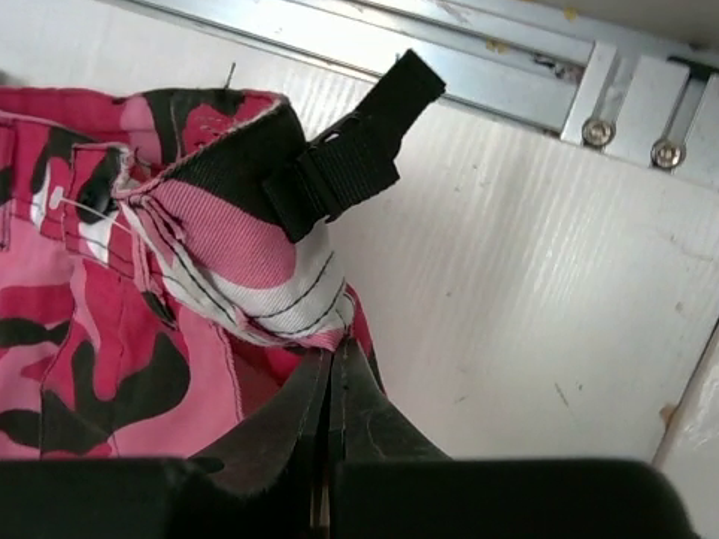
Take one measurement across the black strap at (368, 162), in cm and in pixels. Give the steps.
Physical size: about 1.8 cm
Endpoints: (334, 125), (389, 186)
Size in the image = sqrt((389 - 334)^2 + (186 - 125)^2) = 82 px
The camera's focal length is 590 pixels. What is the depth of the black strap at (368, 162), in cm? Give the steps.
Distance from the camera = focal length * physical size / size in the image = 590 * 1.8 / 82 = 13.0 cm
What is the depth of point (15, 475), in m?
0.034
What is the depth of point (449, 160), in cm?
25.4
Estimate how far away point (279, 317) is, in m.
0.136
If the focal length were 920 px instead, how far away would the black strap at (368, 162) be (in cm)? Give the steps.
Distance from the camera = focal length * physical size / size in the image = 920 * 1.8 / 82 = 20.2 cm
